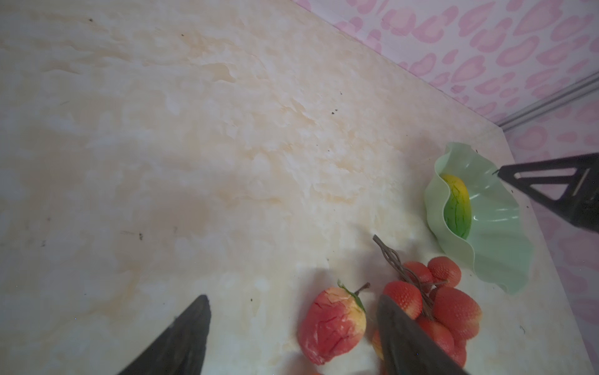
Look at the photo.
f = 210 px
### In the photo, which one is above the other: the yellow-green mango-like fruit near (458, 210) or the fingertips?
The yellow-green mango-like fruit near (458, 210)

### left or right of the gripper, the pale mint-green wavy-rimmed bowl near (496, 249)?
Right

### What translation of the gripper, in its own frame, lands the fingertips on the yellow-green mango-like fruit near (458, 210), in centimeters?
26.6 cm to the right, 9.1 cm down and 21.6 cm forward

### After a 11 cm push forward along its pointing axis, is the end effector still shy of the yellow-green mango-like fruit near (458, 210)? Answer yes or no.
Yes

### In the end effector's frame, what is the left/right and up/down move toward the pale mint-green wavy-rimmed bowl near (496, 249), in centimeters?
35.7 cm to the right and 16.6 cm down

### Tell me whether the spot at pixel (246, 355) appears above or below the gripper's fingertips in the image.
Below

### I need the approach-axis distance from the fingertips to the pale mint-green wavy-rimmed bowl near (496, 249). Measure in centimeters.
About 21.4 cm

